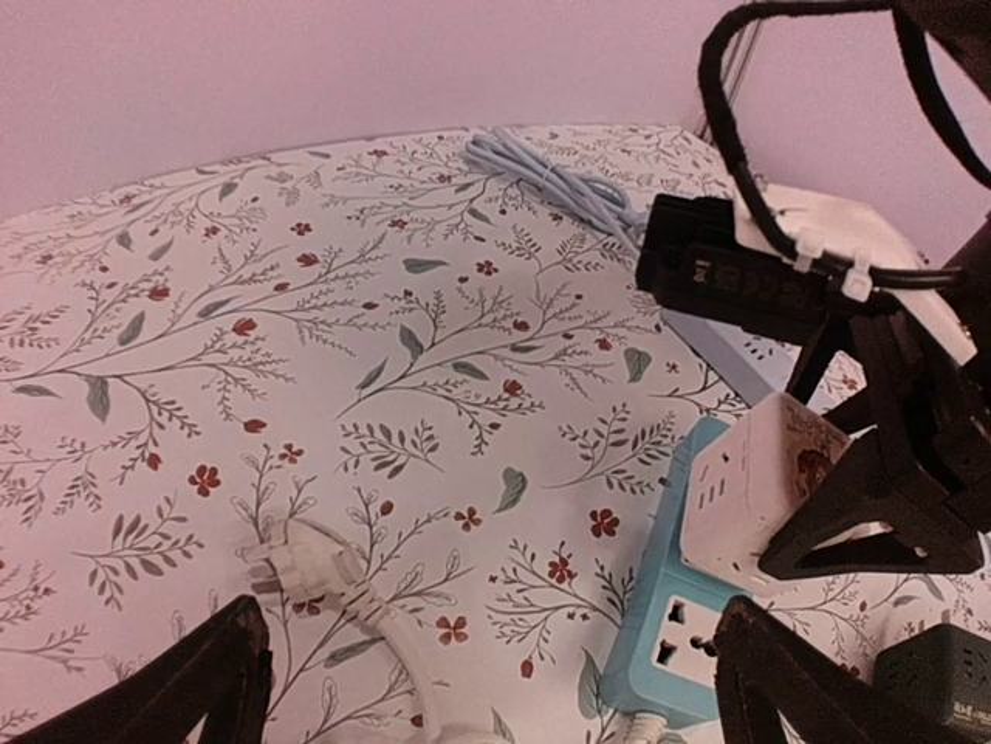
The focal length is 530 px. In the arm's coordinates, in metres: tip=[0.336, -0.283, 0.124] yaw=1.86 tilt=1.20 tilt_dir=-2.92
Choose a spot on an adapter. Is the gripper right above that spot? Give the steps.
Adapter: pixel (759, 489)
Where the gripper would land: (434, 705)
Error right in the image ≈ 0.099 m
Error up in the image ≈ 0.057 m
Image right, in the arm's axes = (cos(yaw), sin(yaw)) = (cos(1.86), sin(1.86)) = (-0.285, 0.958)
Image up, in the arm's axes = (-sin(yaw), cos(yaw)) = (-0.958, -0.285)
Move = error right * image right + error up * image up = 0.099 * (-0.285, 0.958) + 0.057 * (-0.958, -0.285) = (-0.083, 0.079) m
New position = tip + move = (0.336, -0.283) + (-0.083, 0.079) = (0.253, -0.204) m
Length of the move = sqrt((-0.083)^2 + 0.079^2) = 0.115 m
Lined up (within 0.02 m)? 0.115 >= 0.02, so no
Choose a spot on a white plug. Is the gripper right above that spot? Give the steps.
White plug: pixel (287, 566)
Where the gripper would land: (434, 705)
Error right in the image ≈ -0.068 m
Error up in the image ≈ 0.053 m
Image right, in the arm's axes = (cos(yaw), sin(yaw)) = (cos(1.86), sin(1.86)) = (-0.285, 0.958)
Image up, in the arm's axes = (-sin(yaw), cos(yaw)) = (-0.958, -0.285)
Move = error right * image right + error up * image up = -0.068 * (-0.285, 0.958) + 0.053 * (-0.958, -0.285) = (-0.031, -0.080) m
New position = tip + move = (0.336, -0.283) + (-0.031, -0.080) = (0.305, -0.363) m
Length of the move = sqrt((-0.031)^2 + (-0.080)^2) = 0.086 m
Lined up (within 0.02 m)? 0.086 >= 0.02, so no
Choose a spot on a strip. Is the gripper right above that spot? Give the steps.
Strip: pixel (682, 620)
Where the gripper would land: (434, 705)
Error right in the image ≈ 0.099 m
Error up in the image ≈ 0.031 m
Image right, in the arm's axes = (cos(yaw), sin(yaw)) = (cos(1.86), sin(1.86)) = (-0.285, 0.958)
Image up, in the arm's axes = (-sin(yaw), cos(yaw)) = (-0.958, -0.285)
Move = error right * image right + error up * image up = 0.099 * (-0.285, 0.958) + 0.031 * (-0.958, -0.285) = (-0.058, 0.086) m
New position = tip + move = (0.336, -0.283) + (-0.058, 0.086) = (0.278, -0.197) m
Length of the move = sqrt((-0.058)^2 + 0.086^2) = 0.104 m
Lined up (within 0.02 m)? 0.104 >= 0.02, so no
